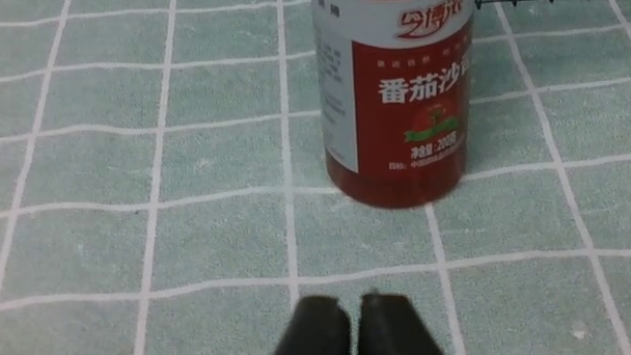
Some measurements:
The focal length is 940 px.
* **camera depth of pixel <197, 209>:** 32.3 cm
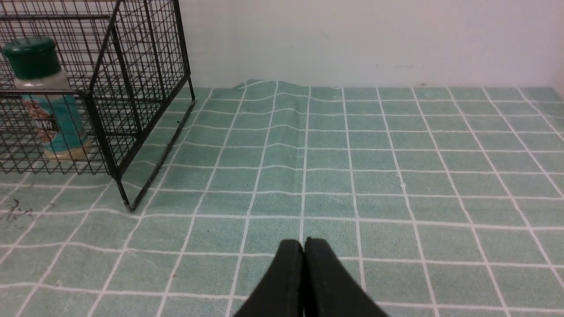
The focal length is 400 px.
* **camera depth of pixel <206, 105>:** 55.2 cm
